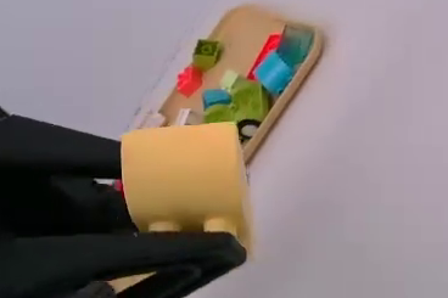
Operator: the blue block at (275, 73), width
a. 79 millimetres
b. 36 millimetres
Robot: b
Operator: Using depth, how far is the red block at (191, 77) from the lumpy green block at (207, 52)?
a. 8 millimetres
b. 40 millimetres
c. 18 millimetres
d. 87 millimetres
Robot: b
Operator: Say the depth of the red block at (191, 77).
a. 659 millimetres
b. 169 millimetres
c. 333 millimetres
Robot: a
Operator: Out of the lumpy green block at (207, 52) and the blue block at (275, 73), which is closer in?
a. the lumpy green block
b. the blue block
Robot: b
